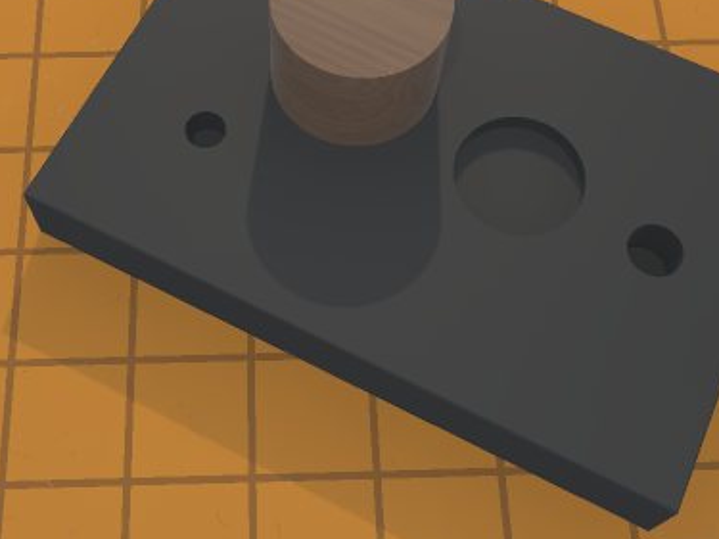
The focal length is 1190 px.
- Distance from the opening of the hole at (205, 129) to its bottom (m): 0.012 m
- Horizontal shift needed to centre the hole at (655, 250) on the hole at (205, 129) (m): 0.137 m
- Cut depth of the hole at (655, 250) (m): 0.018 m
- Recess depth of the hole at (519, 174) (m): 0.007 m
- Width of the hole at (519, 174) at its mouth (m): 0.039 m
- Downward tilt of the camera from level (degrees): 69 deg
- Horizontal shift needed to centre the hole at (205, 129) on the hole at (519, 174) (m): 0.095 m
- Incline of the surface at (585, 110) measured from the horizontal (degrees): 0 deg
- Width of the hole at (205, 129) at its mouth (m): 0.013 m
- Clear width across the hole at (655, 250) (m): 0.016 m
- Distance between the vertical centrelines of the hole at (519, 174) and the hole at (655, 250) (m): 0.044 m
